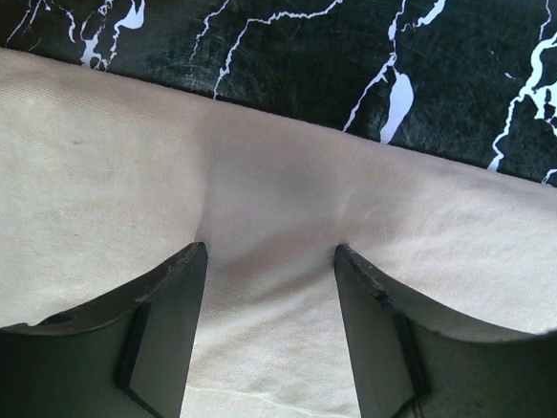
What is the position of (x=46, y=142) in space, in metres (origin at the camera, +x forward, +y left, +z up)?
(0.140, 0.088, 0.025)

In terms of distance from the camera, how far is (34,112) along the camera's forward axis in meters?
0.136

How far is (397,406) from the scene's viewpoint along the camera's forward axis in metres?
0.076

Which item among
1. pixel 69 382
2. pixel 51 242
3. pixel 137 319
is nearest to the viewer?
pixel 69 382

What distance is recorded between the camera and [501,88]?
131 millimetres

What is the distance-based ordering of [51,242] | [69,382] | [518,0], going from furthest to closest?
[51,242] → [518,0] → [69,382]

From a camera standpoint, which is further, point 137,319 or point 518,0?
point 518,0

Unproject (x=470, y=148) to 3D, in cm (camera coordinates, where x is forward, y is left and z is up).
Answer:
(13.8, -7.1, 2.2)

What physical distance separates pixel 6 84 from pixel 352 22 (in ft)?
0.412

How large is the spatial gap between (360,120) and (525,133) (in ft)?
0.201

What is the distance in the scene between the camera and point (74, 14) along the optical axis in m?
0.125

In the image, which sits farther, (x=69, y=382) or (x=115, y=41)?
(x=115, y=41)

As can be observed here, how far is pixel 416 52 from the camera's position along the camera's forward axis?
12.8cm

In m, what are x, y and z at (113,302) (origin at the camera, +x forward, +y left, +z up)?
(0.086, 0.038, -0.022)

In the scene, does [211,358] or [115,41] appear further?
[211,358]

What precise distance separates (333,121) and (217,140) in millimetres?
43

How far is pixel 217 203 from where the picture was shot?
0.146 meters

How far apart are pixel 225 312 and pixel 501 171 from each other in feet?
0.405

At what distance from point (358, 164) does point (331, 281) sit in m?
0.050

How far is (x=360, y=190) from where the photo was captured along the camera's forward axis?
14.3cm

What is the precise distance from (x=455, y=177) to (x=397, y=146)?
0.025m

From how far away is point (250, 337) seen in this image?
0.544ft

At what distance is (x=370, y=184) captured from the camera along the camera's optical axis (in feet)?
0.466
